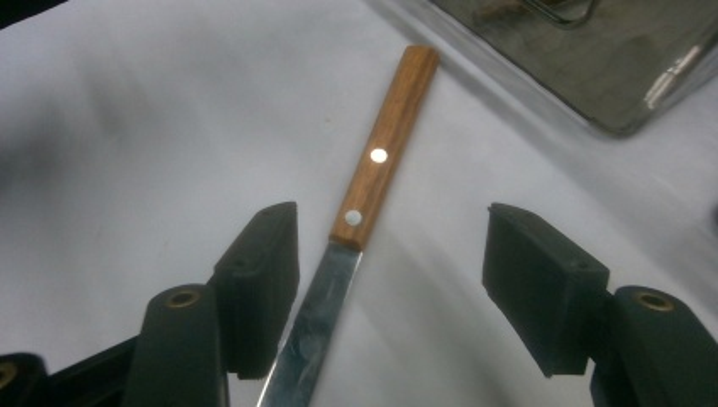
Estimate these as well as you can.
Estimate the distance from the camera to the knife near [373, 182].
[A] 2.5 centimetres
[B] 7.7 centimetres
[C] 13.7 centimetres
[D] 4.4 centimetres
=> [C]
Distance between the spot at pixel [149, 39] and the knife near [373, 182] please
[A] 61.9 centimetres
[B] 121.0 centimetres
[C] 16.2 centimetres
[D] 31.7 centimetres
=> [C]
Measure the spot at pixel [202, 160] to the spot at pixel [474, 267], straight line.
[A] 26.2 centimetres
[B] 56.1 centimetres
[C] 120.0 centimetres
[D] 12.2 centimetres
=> [D]
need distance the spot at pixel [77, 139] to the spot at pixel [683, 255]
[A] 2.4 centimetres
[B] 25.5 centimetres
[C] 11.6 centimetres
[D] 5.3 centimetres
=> [B]
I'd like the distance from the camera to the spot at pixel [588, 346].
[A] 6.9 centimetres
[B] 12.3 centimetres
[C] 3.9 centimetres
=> [A]
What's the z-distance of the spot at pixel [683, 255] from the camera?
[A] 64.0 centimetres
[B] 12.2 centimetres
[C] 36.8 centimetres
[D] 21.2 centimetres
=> [B]
